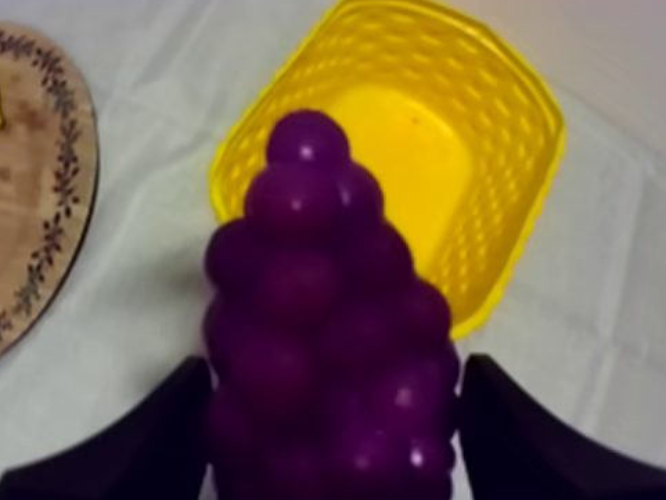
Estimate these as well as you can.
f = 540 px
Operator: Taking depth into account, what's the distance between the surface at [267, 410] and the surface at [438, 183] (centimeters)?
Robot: 33.7 cm.
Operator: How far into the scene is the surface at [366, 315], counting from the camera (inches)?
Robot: 4.3 in.
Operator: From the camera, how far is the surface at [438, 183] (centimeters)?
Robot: 41.4 cm.
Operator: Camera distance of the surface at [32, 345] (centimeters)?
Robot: 33.7 cm.
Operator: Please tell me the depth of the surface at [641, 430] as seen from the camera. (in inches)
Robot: 15.6 in.
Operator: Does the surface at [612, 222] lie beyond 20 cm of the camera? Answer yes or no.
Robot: Yes.
